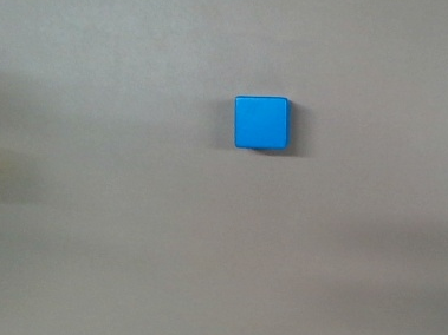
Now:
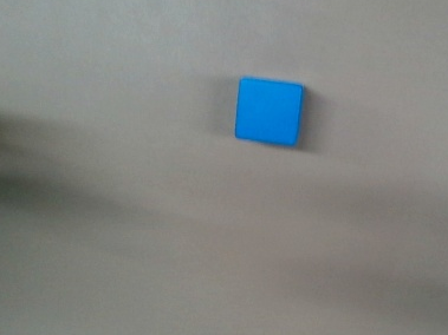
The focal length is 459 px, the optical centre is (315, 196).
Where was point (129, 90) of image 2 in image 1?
[144, 118]
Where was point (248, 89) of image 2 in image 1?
[243, 105]
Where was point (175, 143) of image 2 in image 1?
[186, 159]
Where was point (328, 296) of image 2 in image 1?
[329, 282]
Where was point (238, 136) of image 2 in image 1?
[237, 145]
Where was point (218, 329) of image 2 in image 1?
[235, 322]
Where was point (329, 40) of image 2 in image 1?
[307, 61]
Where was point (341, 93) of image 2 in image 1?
[322, 104]
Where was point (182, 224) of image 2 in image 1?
[197, 229]
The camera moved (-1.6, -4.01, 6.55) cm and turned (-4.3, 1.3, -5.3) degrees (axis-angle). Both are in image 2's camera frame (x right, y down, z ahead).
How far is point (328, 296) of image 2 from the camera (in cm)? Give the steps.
Same point in image 1: (329, 282)
Lens distortion: small
Corrected for the turn = (329, 282) rotated by (4.3, -1.3, 5.3) degrees = (312, 247)
Parallax in y = 247 − 296 = -49 px
Pixels from centre = 247 − 196 = 51 px
Depth = (focal length × move down − pixels from centre × move ahead) ÷ parallax = (459 × (-4.01) − 51 × 6.55) ÷ (-49) = (-1840.59 − 334.05) ÷ (-49) = -2174.64 ÷ (-49) = 44.4 cm
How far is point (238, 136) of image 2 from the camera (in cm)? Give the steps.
Same point in image 1: (237, 145)
Lens distortion: small
Corrected for the turn = (237, 145) rotated by (4.3, -1.3, 5.3) degrees = (232, 102)
Parallax in y = 102 − 136 = -34 px
Pixels from centre = 102 − 196 = -94 px
Depth = (focal length × move down − pixels from centre × move ahead) ÷ parallax = (459 × (-4.01) − (-94) × 6.55) ÷ (-34) = (-1840.59 − (-615.7)) ÷ (-34) = -1224.89 ÷ (-34) = 36.0 cm
